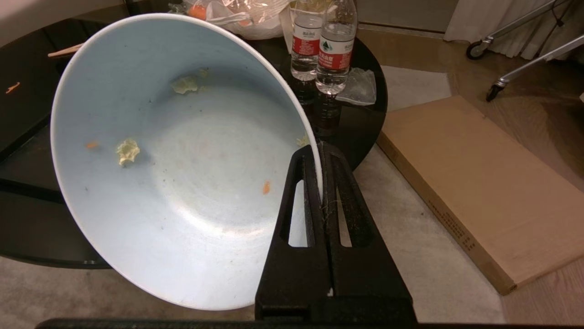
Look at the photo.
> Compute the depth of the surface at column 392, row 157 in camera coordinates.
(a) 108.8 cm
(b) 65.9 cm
a
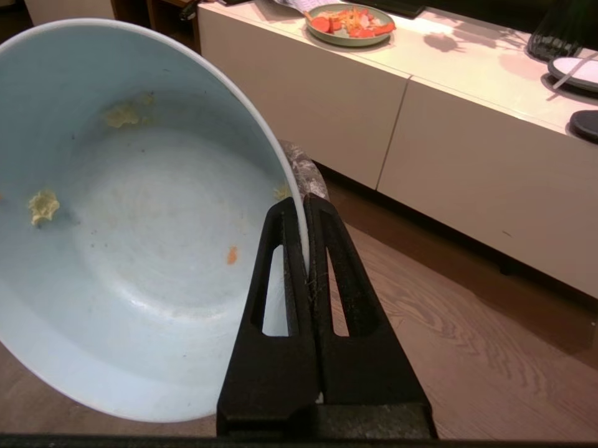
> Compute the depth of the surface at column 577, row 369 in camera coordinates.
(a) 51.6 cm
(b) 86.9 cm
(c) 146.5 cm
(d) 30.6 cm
b
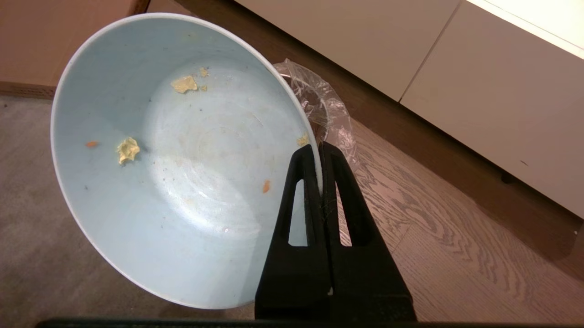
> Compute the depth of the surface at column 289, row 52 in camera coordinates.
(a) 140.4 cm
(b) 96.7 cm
b
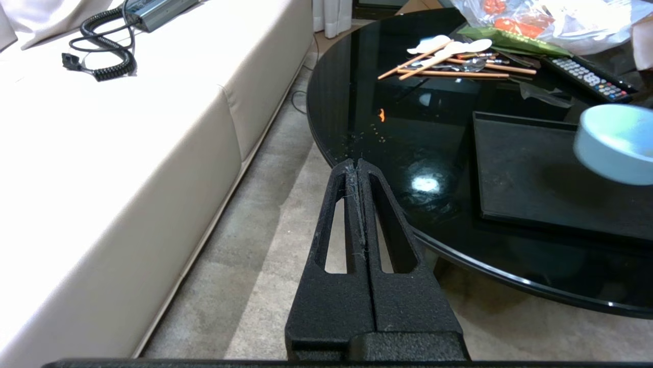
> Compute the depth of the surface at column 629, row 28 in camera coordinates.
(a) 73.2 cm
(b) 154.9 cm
a
